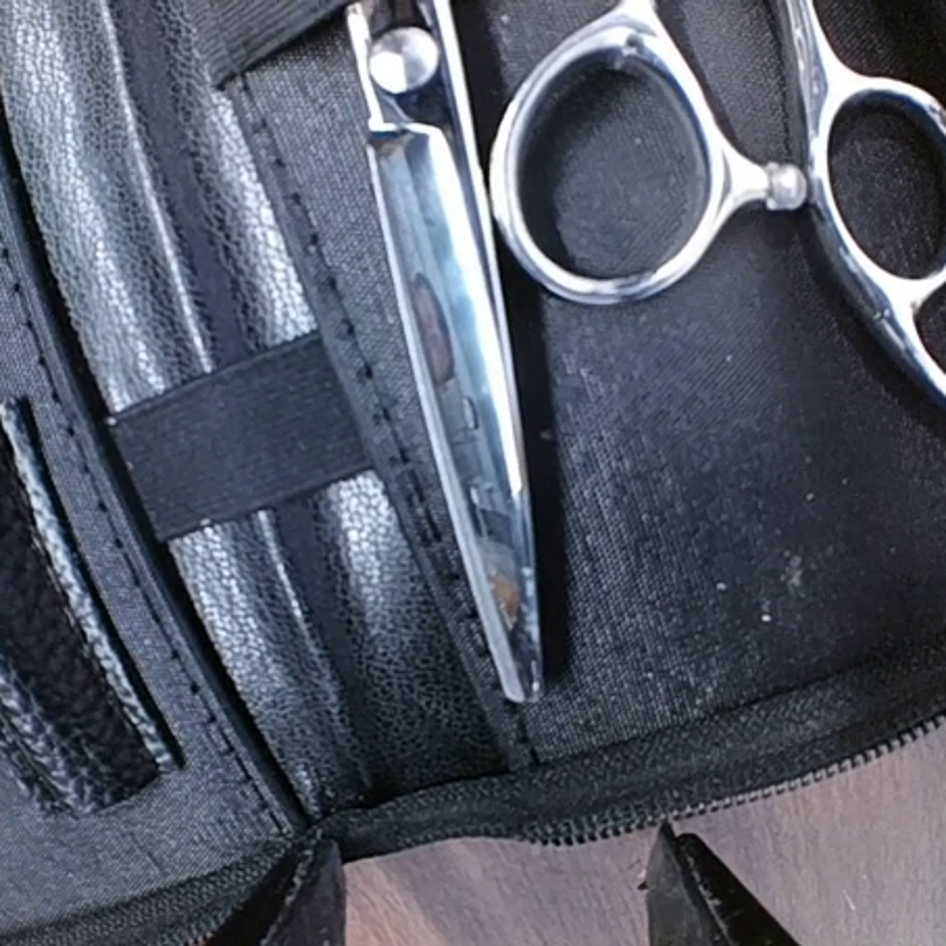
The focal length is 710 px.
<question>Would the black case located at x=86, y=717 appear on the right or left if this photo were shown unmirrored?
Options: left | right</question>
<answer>left</answer>
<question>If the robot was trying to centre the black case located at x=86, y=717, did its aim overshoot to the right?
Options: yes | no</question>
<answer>yes</answer>
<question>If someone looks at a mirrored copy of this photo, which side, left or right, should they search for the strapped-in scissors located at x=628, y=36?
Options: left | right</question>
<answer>left</answer>
